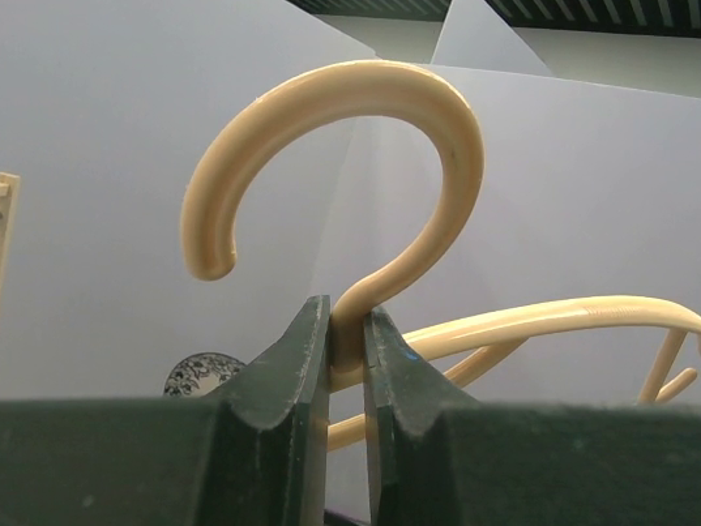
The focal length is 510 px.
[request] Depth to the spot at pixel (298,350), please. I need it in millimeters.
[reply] Somewhere near 102 millimeters.
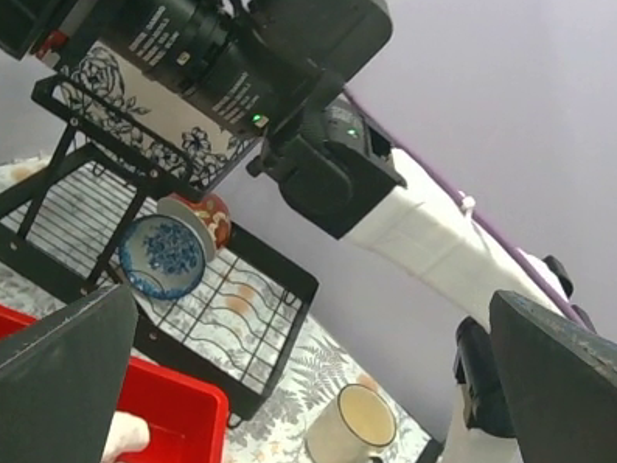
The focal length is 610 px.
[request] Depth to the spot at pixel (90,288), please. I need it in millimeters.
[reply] Somewhere near 709 millimeters.
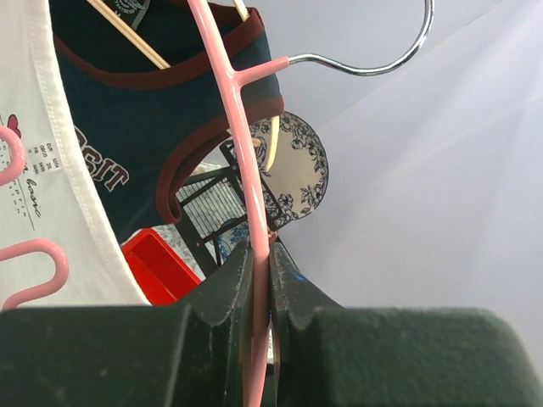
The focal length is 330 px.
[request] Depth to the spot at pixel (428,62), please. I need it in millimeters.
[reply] Somewhere near 843 millimeters.
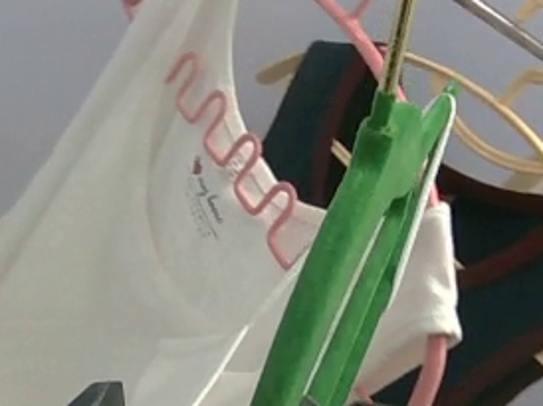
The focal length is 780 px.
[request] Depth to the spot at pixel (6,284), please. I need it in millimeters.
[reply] Somewhere near 583 millimeters.
